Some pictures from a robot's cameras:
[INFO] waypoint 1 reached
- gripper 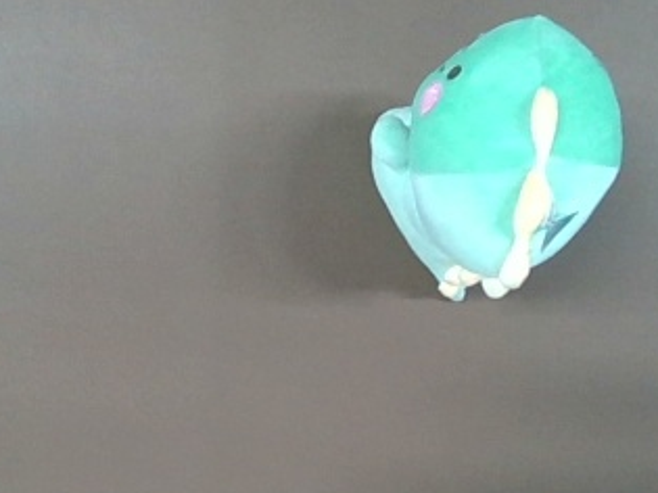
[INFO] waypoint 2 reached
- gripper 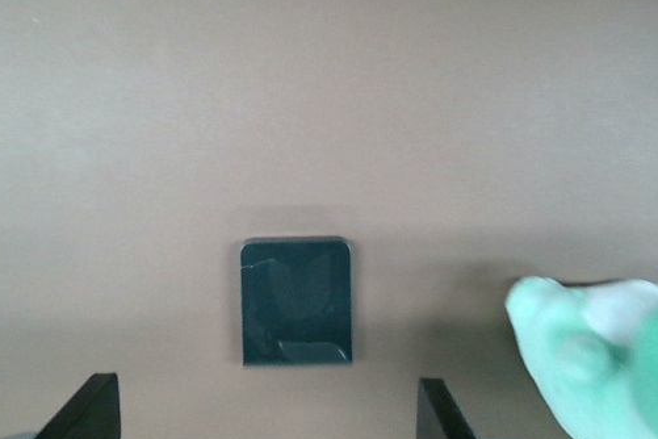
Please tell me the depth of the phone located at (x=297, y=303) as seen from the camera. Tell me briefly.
Around 341 millimeters.
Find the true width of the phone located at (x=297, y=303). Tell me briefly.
About 75 millimeters across.
